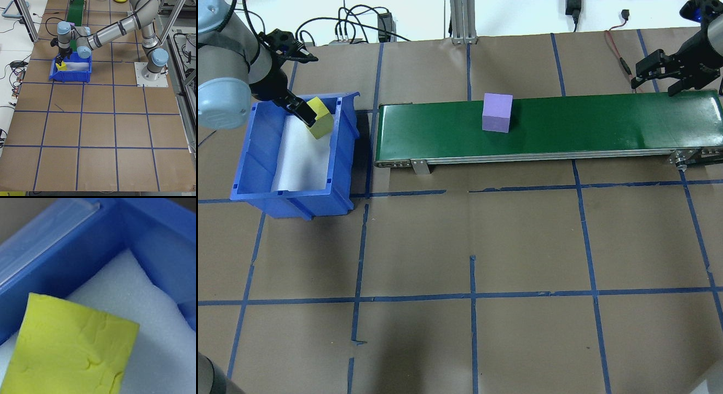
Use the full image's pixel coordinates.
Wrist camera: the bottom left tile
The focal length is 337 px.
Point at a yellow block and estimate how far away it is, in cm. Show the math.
Pixel: (70, 361)
Endpoints: (15, 346), (122, 380)
Size in pixels = √((122 − 15)² + (380 − 346)²) = 112 px
Real size ≈ 5.8 cm
Distance from the camera = focal length × real size / size in pixels = 337 × 5.8 / 112 = 17.5 cm
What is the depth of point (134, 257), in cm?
22.9
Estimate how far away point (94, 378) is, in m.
0.174
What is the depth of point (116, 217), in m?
0.202
